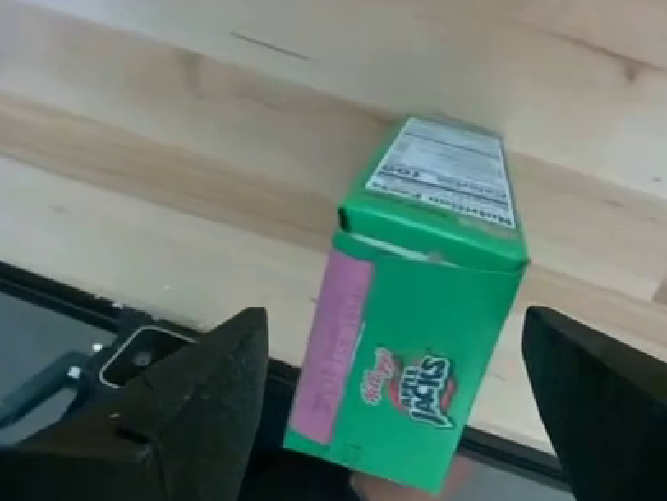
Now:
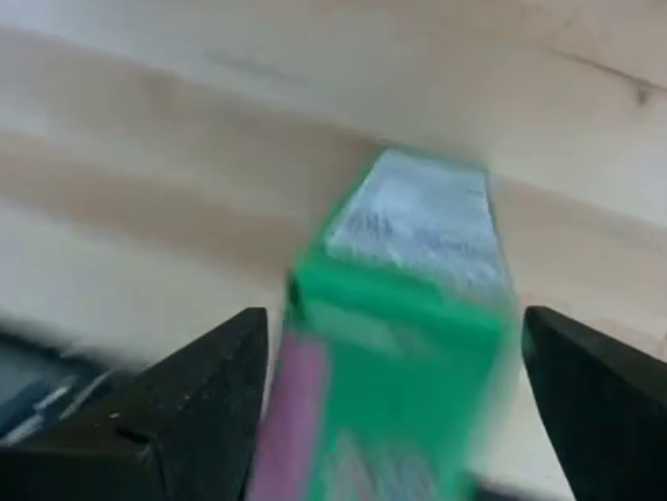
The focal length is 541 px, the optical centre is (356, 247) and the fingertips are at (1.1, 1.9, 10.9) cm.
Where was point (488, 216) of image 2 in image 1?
[505, 176]
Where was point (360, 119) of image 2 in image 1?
[377, 96]
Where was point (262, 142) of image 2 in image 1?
[283, 117]
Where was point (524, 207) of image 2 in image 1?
[533, 178]
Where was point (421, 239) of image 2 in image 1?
[448, 188]
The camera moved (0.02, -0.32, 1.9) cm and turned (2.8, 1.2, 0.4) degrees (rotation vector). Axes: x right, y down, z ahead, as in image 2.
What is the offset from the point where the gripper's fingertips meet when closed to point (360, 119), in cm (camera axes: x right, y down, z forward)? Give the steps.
In image 1: (377, 96)
Lens distortion: small
Without the rotation = (377, 96) rotated by (-2.8, -1.2, -0.4) degrees = (365, 124)
Parallax in x = 365 - 360 = 5 px, too small to triangulate
Depth by eye: about 20.2 cm
Right of the camera = (x - centre x) * depth / focal length = (360 - 356) * 20.2 / 541 = 0.1 cm
Down from the camera = (y - centre y) * depth / focal length = (119 - 247) * 20.2 / 541 = -4.8 cm
Offset = (right, down, depth) - fingertips = (0.1, -4.8, 20.2) - (1.1, 1.9, 10.9) = (-1.0, -6.7, 9.3) cm
If I closed now, would that point be between the fingertips? no
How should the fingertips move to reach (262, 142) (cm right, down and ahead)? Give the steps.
In image 1: (283, 117)
Lens distortion: small
Without the rotation = (283, 117) rotated by (-2.8, -1.2, -0.4) degrees = (271, 145)
Parallax in x = 271 - 262 = 9 px, too small to triangulate
Depth by eye: about 21.3 cm
Right of the camera = (x - centre x) * depth / focal length = (262 - 356) * 21.3 / 541 = -3.7 cm
Down from the camera = (y - centre y) * depth / focal length = (142 - 247) * 21.3 / 541 = -4.1 cm
Offset = (right, down, depth) - fingertips = (-3.7, -4.1, 21.3) - (1.1, 1.9, 10.9) = (-4.8, -6.0, 10.4) cm
If I closed now, would that point be between the fingertips? no
